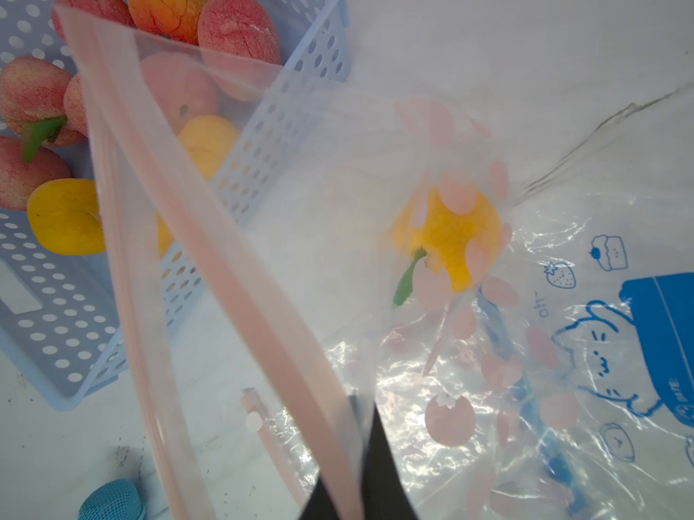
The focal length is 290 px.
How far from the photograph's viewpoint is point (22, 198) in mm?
259

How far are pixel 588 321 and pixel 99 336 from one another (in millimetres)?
404

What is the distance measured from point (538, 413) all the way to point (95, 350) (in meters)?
0.361

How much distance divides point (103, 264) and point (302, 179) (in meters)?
0.223

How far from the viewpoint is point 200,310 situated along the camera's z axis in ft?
0.930

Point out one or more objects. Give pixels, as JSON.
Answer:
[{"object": "clear bag", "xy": [626, 406]}, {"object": "yellow peach", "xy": [449, 235]}]

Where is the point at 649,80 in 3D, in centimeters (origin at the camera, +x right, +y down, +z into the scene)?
(22.4, -12.4, 20.3)

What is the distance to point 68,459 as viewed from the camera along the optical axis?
322mm

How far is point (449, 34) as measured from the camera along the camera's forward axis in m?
0.229

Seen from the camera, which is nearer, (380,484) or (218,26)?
(380,484)

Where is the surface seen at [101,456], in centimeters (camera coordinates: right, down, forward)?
(-25.1, 18.8, 31.3)

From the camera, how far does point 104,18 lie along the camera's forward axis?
23.3 centimetres

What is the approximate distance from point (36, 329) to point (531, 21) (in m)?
0.455

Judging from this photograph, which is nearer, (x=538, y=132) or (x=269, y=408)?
(x=538, y=132)

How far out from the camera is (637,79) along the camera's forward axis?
0.204m

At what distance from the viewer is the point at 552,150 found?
21.7 cm

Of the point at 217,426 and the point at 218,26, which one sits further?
the point at 217,426

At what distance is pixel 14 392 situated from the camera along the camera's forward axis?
13.23 inches
